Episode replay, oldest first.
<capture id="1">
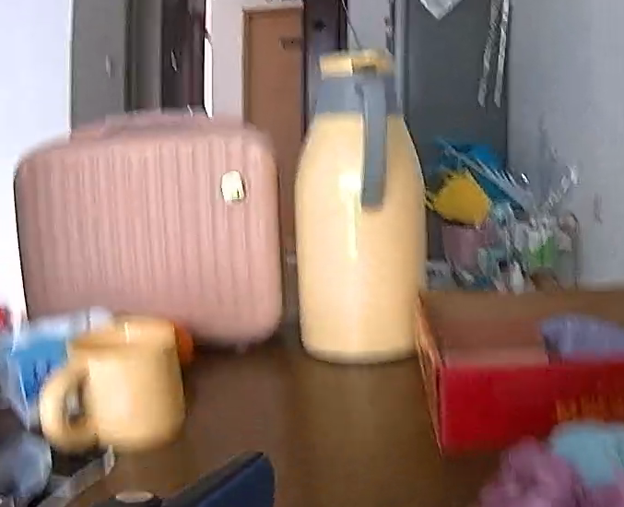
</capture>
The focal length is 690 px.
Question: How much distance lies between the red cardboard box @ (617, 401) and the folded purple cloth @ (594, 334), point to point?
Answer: about 15.6 centimetres

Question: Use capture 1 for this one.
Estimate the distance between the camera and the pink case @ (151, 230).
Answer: about 72.8 centimetres

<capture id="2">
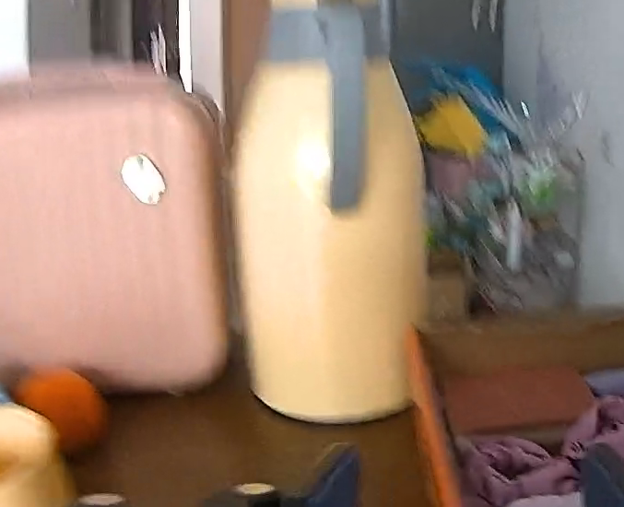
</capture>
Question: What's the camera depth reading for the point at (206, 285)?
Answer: about 51.6 centimetres

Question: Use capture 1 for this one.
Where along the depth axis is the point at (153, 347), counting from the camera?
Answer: about 53.9 centimetres

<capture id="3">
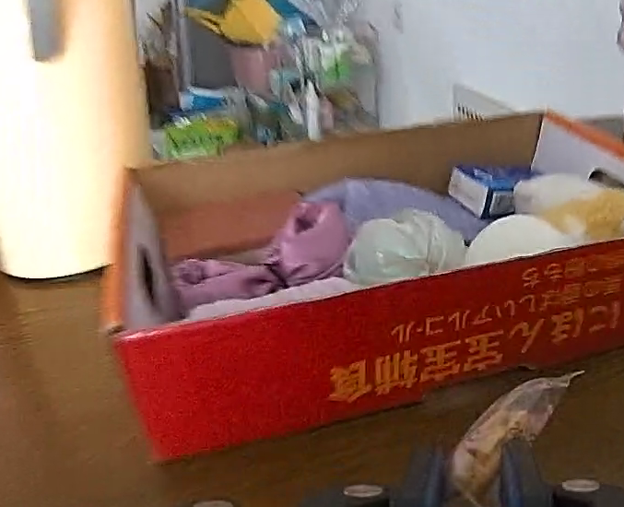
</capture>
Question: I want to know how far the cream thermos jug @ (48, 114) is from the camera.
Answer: about 43.8 centimetres

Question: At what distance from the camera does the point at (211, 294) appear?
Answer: about 35.5 centimetres

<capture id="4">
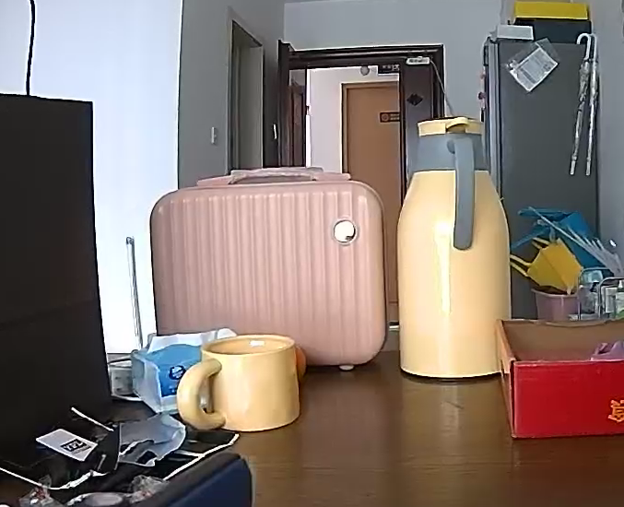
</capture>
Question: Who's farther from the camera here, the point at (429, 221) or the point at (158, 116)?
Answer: the point at (158, 116)

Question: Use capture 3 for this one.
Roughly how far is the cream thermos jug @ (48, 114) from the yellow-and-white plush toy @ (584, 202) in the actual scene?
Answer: about 35.1 centimetres

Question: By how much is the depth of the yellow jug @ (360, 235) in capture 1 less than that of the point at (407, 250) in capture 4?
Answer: 14.2 centimetres

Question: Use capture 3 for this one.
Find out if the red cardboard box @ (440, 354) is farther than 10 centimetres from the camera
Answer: yes

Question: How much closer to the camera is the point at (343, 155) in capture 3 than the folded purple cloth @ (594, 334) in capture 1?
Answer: 11.3 centimetres

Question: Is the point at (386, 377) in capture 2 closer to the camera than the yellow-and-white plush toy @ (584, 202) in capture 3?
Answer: no

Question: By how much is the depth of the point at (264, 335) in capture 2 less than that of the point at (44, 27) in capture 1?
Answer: 224.6 centimetres

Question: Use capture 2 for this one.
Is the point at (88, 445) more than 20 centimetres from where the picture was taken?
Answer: yes

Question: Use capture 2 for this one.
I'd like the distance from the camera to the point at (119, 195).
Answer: about 49.0 centimetres

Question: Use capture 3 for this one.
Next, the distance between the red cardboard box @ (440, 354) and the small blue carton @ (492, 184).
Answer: about 19.9 centimetres

